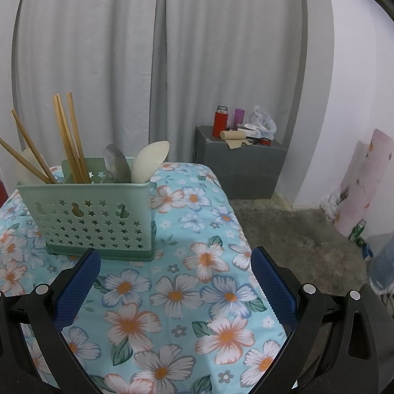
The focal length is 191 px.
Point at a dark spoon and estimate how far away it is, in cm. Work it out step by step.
Location: (118, 164)
Endpoints: (105, 166), (127, 162)
Apparent span = √((127 − 105)² + (166 − 162)²) = 22 px
Real span ≈ 2.4 cm
Distance = focal length × real span / apparent span = 191 × 2.4 / 22 = 20.8 cm
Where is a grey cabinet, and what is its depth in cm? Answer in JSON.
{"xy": [239, 166], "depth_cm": 115.2}
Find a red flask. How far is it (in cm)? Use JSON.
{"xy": [220, 120], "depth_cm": 104.1}
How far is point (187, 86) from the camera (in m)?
0.960
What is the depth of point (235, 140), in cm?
105.3
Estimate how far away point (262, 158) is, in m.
1.114
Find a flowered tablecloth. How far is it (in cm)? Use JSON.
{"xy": [177, 296], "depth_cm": 23.4}
